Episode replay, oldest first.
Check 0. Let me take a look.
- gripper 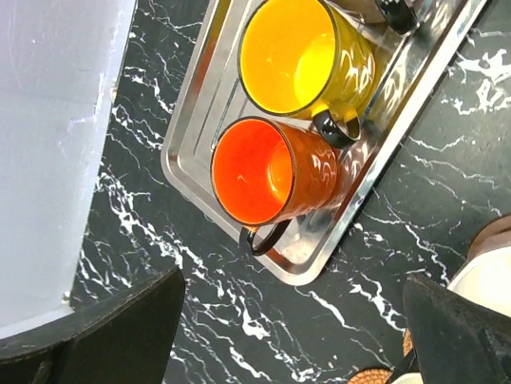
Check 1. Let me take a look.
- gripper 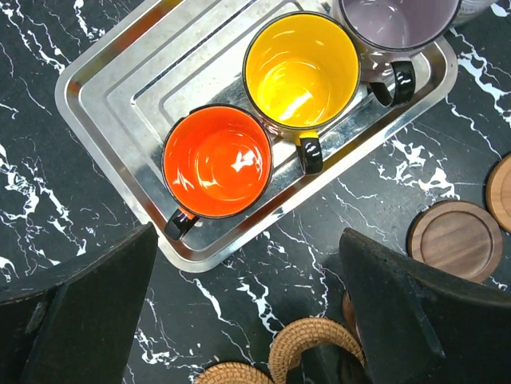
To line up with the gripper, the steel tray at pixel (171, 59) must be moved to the right in this image.
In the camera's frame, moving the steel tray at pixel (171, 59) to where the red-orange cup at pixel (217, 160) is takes 5.1 centimeters to the right, 10.8 centimeters down and 2.2 centimeters back.
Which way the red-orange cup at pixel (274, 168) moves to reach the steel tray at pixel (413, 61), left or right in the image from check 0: right.
